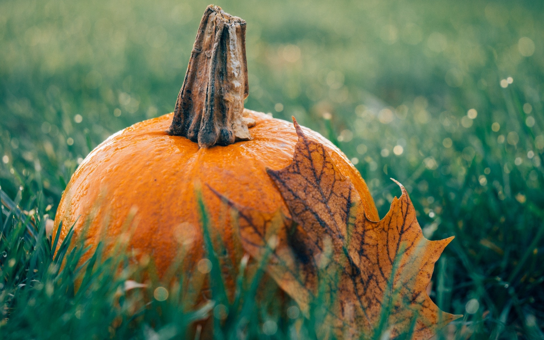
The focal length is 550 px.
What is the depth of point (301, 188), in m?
0.315
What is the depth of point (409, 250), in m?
0.322
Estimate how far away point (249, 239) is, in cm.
29.1
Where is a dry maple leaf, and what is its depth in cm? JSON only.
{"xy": [346, 253], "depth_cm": 30.8}
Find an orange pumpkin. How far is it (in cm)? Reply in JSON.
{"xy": [190, 160], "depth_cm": 33.2}
